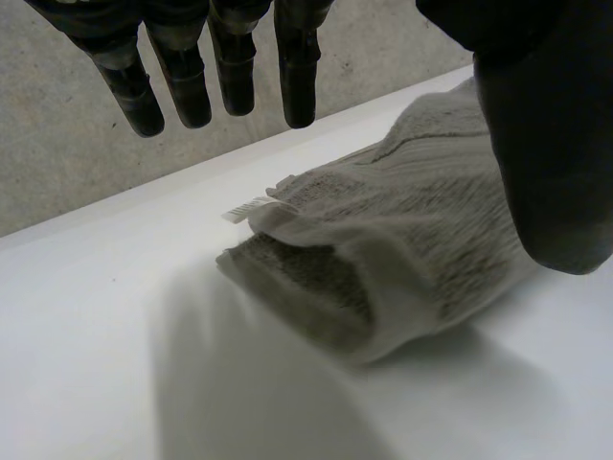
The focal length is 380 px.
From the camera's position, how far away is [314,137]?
0.554 m

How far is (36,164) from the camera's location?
552 millimetres

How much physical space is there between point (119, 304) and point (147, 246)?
0.285 feet

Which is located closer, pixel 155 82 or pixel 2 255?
pixel 2 255

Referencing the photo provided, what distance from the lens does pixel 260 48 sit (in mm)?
636

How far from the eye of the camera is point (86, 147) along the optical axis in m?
0.572

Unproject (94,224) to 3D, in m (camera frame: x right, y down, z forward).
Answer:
(-0.255, -0.010, 0.448)

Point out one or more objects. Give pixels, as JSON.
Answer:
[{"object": "small white label", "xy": [252, 205]}]

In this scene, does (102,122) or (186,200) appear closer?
(186,200)

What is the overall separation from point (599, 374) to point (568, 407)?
0.023 meters

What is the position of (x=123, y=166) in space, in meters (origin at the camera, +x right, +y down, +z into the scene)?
(-0.296, -0.107, 0.600)

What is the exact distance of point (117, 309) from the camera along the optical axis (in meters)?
0.243

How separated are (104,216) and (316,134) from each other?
31.6 cm

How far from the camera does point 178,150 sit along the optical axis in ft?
2.063

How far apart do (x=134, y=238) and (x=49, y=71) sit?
35.0cm

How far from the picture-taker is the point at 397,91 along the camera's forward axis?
0.756 metres

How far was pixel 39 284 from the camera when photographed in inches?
12.57

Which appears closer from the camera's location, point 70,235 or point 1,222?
point 70,235
